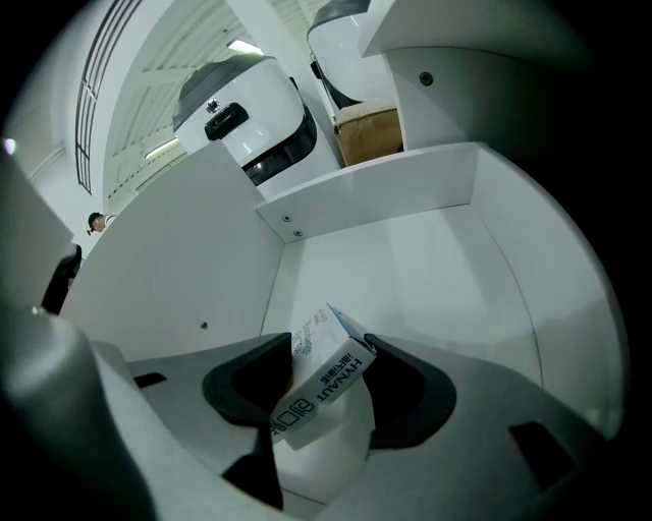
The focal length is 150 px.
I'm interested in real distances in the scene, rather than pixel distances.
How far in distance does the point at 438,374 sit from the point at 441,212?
190mm

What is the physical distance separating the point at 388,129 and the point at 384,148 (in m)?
0.032

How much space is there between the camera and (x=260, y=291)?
188mm

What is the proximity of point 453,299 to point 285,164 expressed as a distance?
61.4 centimetres

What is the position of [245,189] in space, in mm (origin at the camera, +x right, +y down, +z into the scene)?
(-108, -96, 183)

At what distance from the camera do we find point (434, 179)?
13.9 cm

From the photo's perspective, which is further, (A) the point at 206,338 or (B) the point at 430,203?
(B) the point at 430,203

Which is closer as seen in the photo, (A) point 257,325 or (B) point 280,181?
(A) point 257,325

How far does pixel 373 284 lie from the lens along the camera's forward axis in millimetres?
153

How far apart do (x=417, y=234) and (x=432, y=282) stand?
62 mm

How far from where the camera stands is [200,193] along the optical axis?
0.406 feet

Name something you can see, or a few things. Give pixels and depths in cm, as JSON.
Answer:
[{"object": "open white drawer", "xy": [428, 266], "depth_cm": 13.8}]

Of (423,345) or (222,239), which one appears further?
(222,239)

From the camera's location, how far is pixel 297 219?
0.687 feet

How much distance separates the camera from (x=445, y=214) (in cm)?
15.9

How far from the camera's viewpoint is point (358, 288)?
15.8 centimetres

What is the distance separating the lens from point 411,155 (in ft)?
0.414

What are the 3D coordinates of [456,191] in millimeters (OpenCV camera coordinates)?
(160, -84, 143)
